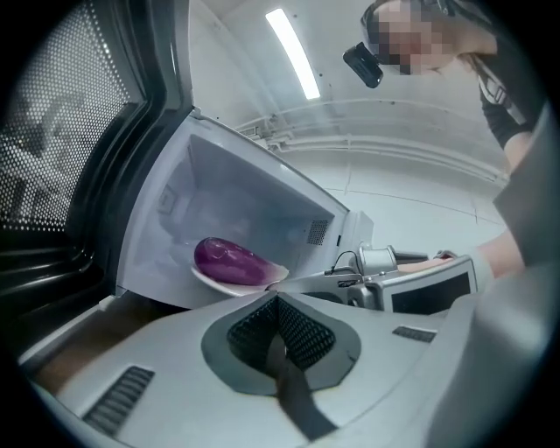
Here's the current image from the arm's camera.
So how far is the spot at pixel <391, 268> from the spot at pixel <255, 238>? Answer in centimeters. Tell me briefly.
Straight line: 38.8 cm.

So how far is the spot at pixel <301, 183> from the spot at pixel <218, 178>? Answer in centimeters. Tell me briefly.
Straight line: 18.2 cm.

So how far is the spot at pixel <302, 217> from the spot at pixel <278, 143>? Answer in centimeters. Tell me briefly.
Straight line: 262.8 cm.

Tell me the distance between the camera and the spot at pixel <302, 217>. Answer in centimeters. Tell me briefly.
33.3 cm.

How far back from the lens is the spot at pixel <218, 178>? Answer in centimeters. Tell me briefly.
Around 26.5 cm.

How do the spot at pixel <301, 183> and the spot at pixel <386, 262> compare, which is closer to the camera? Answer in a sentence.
The nearer one is the spot at pixel <386, 262>.

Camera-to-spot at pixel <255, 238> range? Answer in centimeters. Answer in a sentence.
It's roughly 43.9 cm from the lens.

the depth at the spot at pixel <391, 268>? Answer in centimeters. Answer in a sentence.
The camera is 10.3 cm from the spot at pixel <391, 268>.

